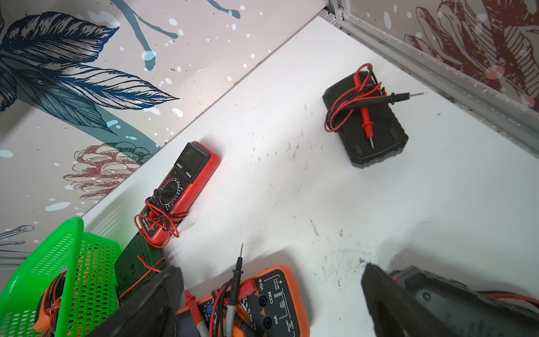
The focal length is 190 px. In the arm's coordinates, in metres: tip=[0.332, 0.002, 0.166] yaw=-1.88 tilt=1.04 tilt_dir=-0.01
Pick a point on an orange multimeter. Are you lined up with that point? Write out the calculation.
Orange multimeter: pixel (271, 301)
Spot straight below the gripper: (332, 277)
Error right in the image ≈ -0.063 m
Error up in the image ≈ -0.022 m
Image right, in the arm's axes = (cos(yaw), sin(yaw)) = (cos(-1.88), sin(-1.88)) = (-0.304, -0.953)
Image up, in the arm's axes = (-sin(yaw), cos(yaw)) = (0.953, -0.304)
Move = error right × image right + error up × image up = -0.063 × (-0.304, -0.953) + (-0.022) × (0.953, -0.304) = (-0.002, 0.067) m
Target = tip + move = (0.332, 0.002) + (-0.002, 0.067) = (0.330, 0.069) m
Distance to move = √((-0.002)² + 0.067²) = 0.067 m
Lined up (within 0.02 m)? 0.067 ≥ 0.02, so no
